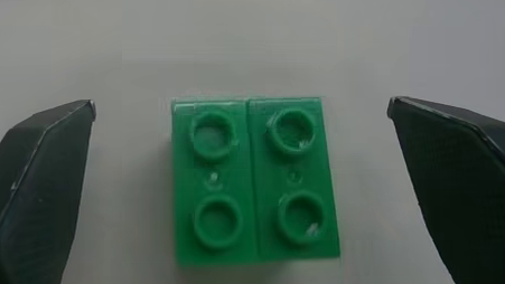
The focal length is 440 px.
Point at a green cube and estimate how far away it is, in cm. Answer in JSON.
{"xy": [252, 173], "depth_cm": 8.8}
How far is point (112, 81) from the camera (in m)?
0.118
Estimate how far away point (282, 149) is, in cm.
8.8
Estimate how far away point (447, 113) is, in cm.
8.0
